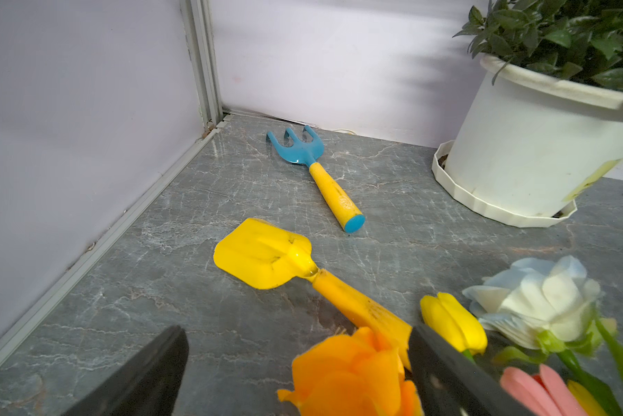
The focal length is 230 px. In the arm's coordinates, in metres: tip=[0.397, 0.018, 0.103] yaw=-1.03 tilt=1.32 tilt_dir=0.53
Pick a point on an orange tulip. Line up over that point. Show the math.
Orange tulip: pixel (349, 373)
Where the gripper would land: (285, 395)
Offset right in the picture: about 0.029 m
Offset up in the picture: about -0.004 m
Picture right, in the arm's axes = (cos(yaw), sin(yaw)) = (cos(-1.03), sin(-1.03)) = (0.515, -0.857)
Picture up, in the arm's axes = (-sin(yaw), cos(yaw)) = (0.857, 0.515)
Move = offset right * picture right + offset up * picture up = 0.029 * (0.515, -0.857) + (-0.004) * (0.857, 0.515) = (0.012, -0.027) m
New position = tip + move = (0.397, 0.018) + (0.012, -0.027) = (0.409, -0.009) m
Length of the move = sqrt(0.012^2 + (-0.027)^2) = 0.030 m
Lined up already (within 0.02 m)? 0.030 >= 0.02, so no
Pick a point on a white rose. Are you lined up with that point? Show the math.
White rose: pixel (541, 295)
Where the gripper would land: (285, 395)
Offset right in the picture: about 0.165 m
Offset up in the picture: about 0.040 m
Picture right, in the arm's axes = (cos(yaw), sin(yaw)) = (cos(-1.03), sin(-1.03)) = (0.515, -0.857)
Picture up, in the arm's axes = (-sin(yaw), cos(yaw)) = (0.857, 0.515)
Move = offset right * picture right + offset up * picture up = 0.165 * (0.515, -0.857) + 0.040 * (0.857, 0.515) = (0.119, -0.121) m
New position = tip + move = (0.397, 0.018) + (0.119, -0.121) = (0.516, -0.103) m
Length of the move = sqrt(0.119^2 + (-0.121)^2) = 0.170 m
Lined up (within 0.02 m)? 0.170 >= 0.02, so no
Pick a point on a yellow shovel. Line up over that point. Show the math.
Yellow shovel: pixel (261, 253)
Where the gripper would land: (285, 395)
Offset right in the picture: about -0.024 m
Offset up in the picture: about 0.089 m
Picture right, in the arm's axes = (cos(yaw), sin(yaw)) = (cos(-1.03), sin(-1.03)) = (0.515, -0.857)
Picture up, in the arm's axes = (-sin(yaw), cos(yaw)) = (0.857, 0.515)
Move = offset right * picture right + offset up * picture up = -0.024 * (0.515, -0.857) + 0.089 * (0.857, 0.515) = (0.064, 0.066) m
New position = tip + move = (0.397, 0.018) + (0.064, 0.066) = (0.461, 0.084) m
Length of the move = sqrt(0.064^2 + 0.066^2) = 0.092 m
Lined up already (within 0.02 m)? 0.092 >= 0.02, so no
